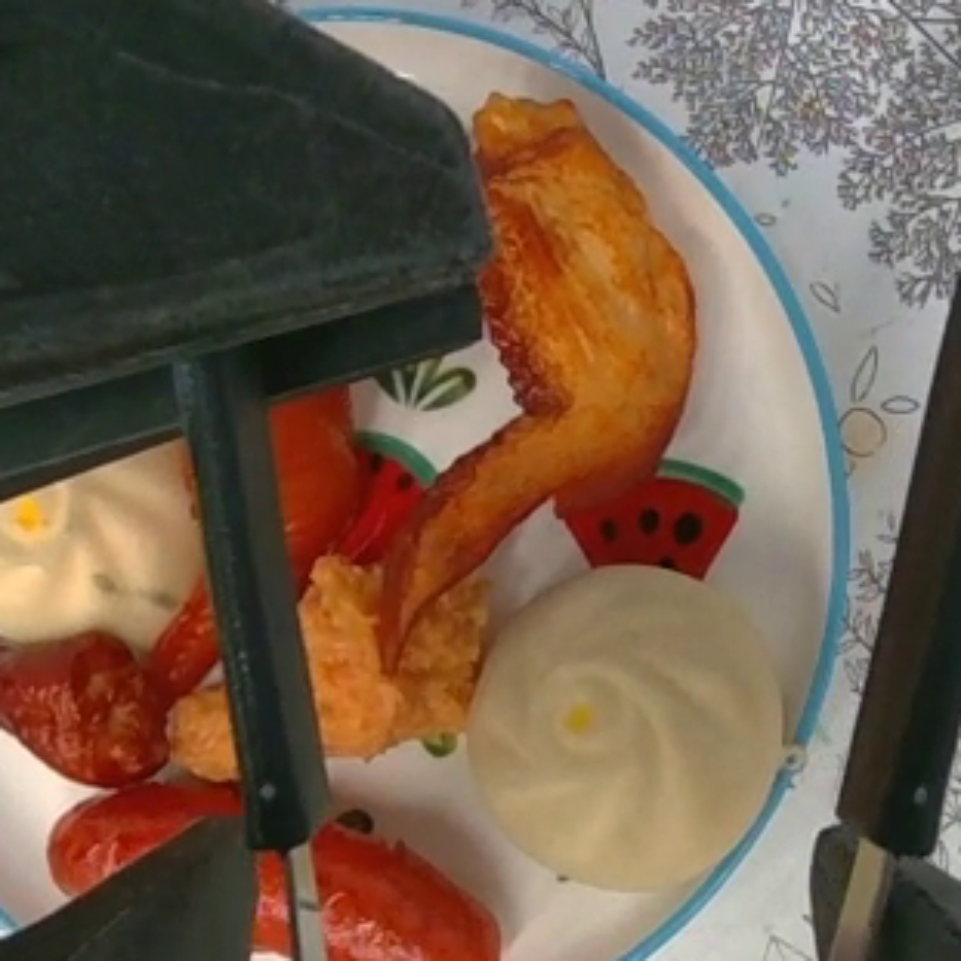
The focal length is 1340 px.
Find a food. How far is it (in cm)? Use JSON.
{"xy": [628, 730], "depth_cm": 22.5}
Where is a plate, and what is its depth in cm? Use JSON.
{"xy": [758, 452], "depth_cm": 25.3}
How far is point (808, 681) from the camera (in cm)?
24.4
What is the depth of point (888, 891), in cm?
11.8
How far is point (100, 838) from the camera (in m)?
0.258
